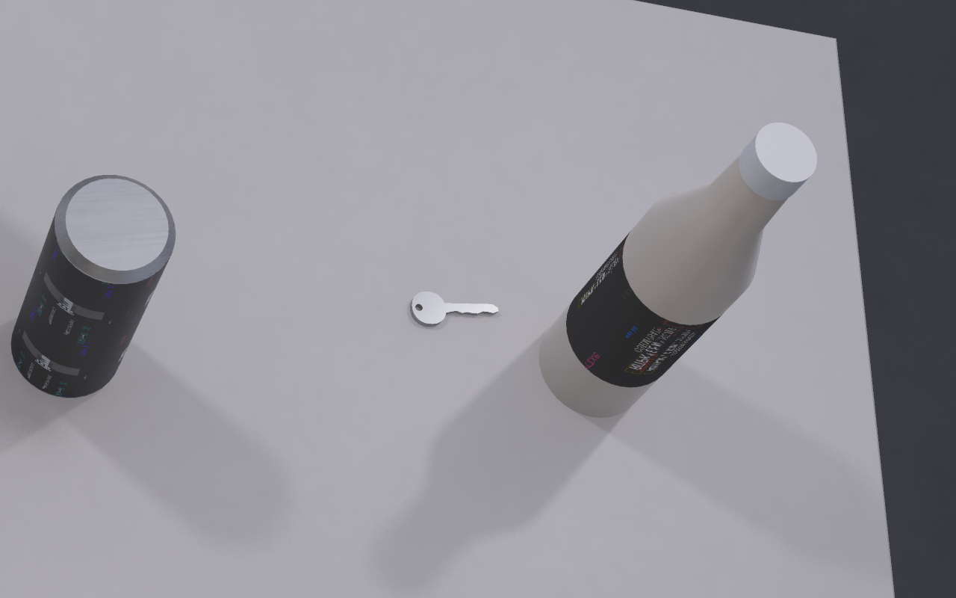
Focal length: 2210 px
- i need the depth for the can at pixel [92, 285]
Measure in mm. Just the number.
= 955
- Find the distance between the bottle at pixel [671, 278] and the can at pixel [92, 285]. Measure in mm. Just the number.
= 268
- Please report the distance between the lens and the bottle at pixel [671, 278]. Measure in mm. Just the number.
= 1033
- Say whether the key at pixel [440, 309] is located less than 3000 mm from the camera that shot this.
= Yep.
